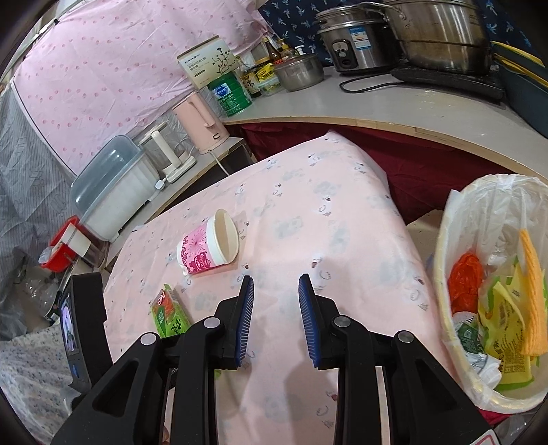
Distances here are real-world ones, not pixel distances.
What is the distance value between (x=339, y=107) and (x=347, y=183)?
0.761ft

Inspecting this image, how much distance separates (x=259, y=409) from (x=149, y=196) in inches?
32.09

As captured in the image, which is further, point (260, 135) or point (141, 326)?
point (260, 135)

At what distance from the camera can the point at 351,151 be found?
31.1 cm

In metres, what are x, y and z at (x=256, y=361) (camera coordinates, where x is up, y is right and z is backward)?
(-0.120, -0.017, -0.166)

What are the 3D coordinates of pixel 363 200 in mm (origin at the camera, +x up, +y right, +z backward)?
(34, 101, -229)

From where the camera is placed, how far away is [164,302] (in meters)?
0.242

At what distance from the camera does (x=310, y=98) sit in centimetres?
50.7

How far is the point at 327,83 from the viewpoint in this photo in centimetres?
57.0

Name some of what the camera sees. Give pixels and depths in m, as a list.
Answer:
- lidded plastic container (113, 192): 0.608 m
- box (168, 313): 0.224 m
- counter (343, 103): 0.389 m
- pink kettle (202, 123): 0.699 m
- cup (206, 246): 0.252 m
- white plastic bag (445, 246): 0.137 m

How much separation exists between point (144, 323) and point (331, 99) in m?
0.603

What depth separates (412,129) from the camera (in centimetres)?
23.8

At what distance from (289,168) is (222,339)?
31.2 cm

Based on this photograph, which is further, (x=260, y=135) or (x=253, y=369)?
(x=260, y=135)

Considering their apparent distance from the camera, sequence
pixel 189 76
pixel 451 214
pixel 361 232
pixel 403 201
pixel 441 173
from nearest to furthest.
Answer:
pixel 451 214 → pixel 361 232 → pixel 441 173 → pixel 403 201 → pixel 189 76

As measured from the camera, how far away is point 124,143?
24.92 inches

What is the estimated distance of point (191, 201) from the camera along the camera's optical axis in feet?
1.510

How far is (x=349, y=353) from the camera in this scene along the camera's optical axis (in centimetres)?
6.0
